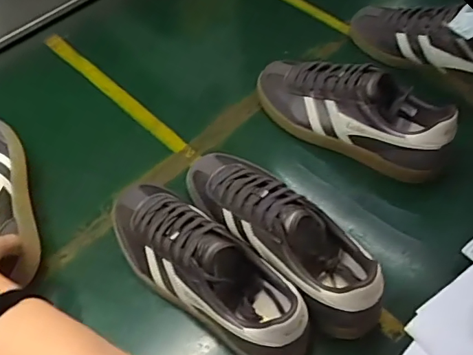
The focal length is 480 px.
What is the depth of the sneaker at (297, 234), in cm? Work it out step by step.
Edge pixels: (202, 155), (374, 326)
Actual span across the view ≈ 26.4 cm
Apparent span = √((374 - 202)² + (326 - 155)²) = 243 px
Distance = focal length · actual span / apparent span = 480 · 26.4 / 243 = 52.1 cm
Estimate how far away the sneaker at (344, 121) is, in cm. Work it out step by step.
Edge pixels: (260, 73), (449, 152)
Actual span across the view ≈ 26.3 cm
Apparent span = √((449 - 260)² + (152 - 73)²) = 205 px
Distance = focal length · actual span / apparent span = 480 · 26.3 / 205 = 61.6 cm
